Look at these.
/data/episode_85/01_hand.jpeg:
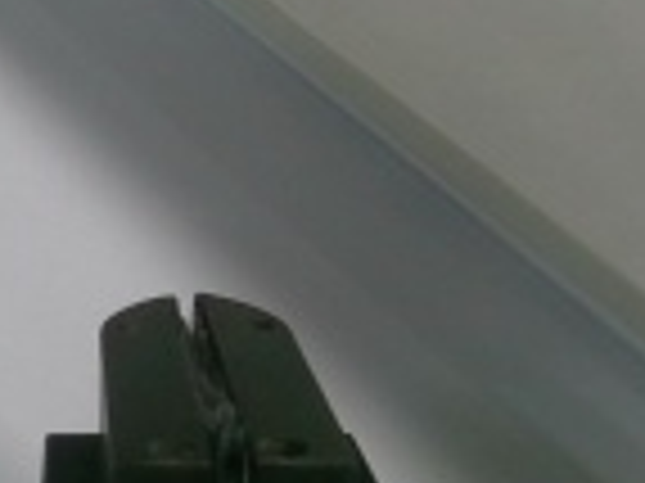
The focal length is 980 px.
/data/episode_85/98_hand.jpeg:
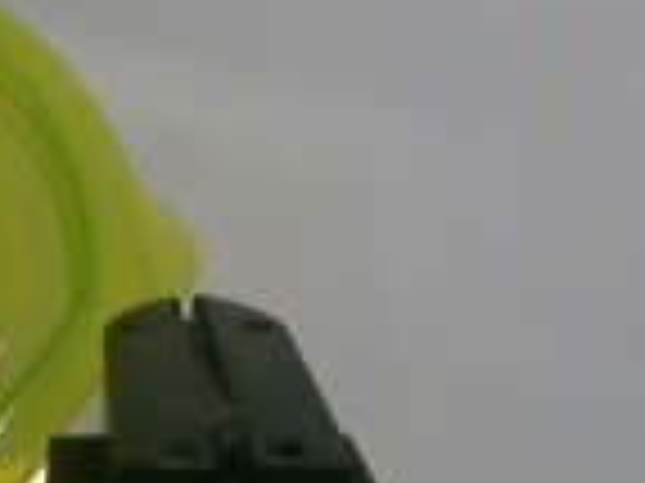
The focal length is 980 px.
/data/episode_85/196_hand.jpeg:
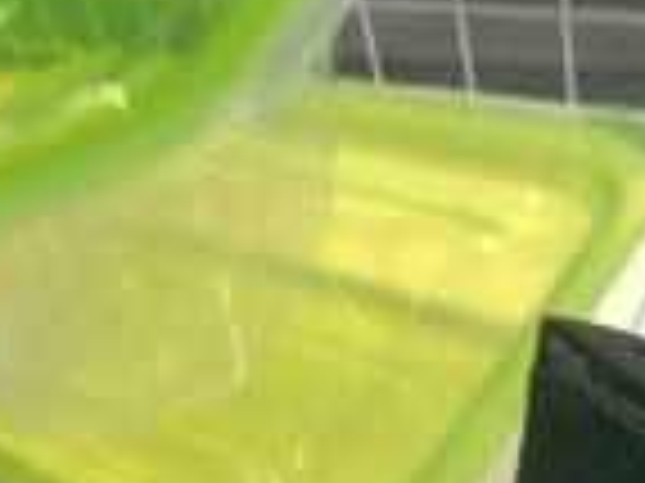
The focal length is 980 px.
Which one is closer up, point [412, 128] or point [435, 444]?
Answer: point [435, 444]
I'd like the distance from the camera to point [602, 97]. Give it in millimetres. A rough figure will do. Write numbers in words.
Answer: one thousand seven hundred fifteen millimetres
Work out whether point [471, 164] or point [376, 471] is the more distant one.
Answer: point [471, 164]
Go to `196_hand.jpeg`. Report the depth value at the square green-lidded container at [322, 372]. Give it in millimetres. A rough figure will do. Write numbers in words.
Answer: one hundred sixty-six millimetres
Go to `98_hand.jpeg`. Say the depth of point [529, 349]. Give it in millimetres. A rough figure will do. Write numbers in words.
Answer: one hundred ninety-nine millimetres
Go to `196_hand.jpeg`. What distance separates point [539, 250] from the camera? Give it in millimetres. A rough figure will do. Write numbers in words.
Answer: one hundred seventy-two millimetres
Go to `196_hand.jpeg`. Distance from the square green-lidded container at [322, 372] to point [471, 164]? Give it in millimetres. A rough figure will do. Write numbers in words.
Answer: fifty-one millimetres
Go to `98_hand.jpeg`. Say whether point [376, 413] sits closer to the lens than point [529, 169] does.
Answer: yes
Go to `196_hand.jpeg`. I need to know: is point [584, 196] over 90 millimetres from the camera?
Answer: yes
